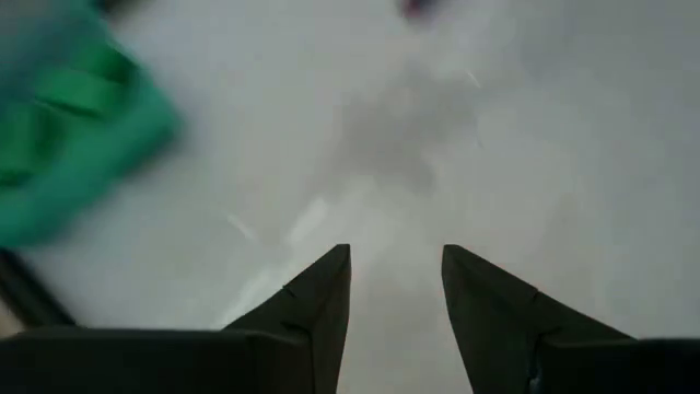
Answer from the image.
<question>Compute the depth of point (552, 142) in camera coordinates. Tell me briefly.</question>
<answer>Around 29.6 centimeters.</answer>
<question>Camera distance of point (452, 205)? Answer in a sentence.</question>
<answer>That's 28.8 centimeters.</answer>
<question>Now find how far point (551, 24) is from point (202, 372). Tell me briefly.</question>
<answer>About 38.9 centimeters, straight-line.</answer>
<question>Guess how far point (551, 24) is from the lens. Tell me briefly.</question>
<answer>32.0 centimeters, roughly.</answer>
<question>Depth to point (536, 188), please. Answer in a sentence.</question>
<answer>It's 28.9 centimeters away.</answer>
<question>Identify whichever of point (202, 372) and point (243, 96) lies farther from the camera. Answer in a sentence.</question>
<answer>Point (243, 96) sits farther back.</answer>
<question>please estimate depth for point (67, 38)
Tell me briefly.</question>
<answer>Close to 30.2 centimeters.</answer>
